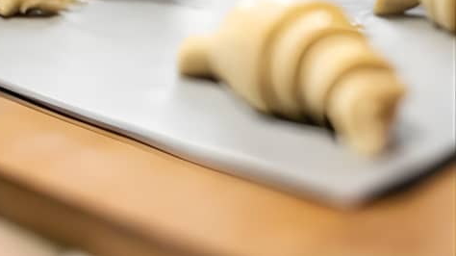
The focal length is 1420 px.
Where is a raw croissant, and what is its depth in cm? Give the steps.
Position in the image: (301, 64)
Opposite edges: (190, 38), (395, 107)
Size in the image = sqrt((395 - 190)**2 + (107 - 38)**2) = 216 px
Actual size ~ 10.5 cm
Distance = focal length * actual size / size in the image = 1420 * 10.5 / 216 = 69.0 cm
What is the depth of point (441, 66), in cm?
75.0
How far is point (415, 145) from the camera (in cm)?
66.2
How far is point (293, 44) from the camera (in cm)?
68.0
